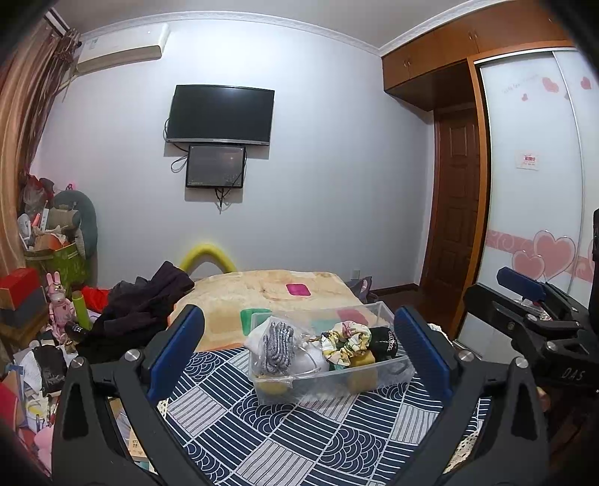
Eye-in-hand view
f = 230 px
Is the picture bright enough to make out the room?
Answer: Yes, it's fairly well lit.
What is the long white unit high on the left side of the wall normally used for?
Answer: Cooling or heating the room
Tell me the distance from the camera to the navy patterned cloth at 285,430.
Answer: 0.23 m
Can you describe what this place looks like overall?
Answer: It looks like a lived-in bedroom with pale walls, a wall-mounted screen, an air conditioner and a sliding-door wardrobe decorated with pink hearts. A clear plastic bin of fabric items sits in the middle on a blue-and-white patterned cloth, with clothes and assorted belongings piled up on the left. Dark gripper arms with blue pads reach in from the bottom and right side.
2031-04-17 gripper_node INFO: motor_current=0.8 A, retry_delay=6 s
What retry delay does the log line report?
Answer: 6 s
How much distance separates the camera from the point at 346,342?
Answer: 0.30 m
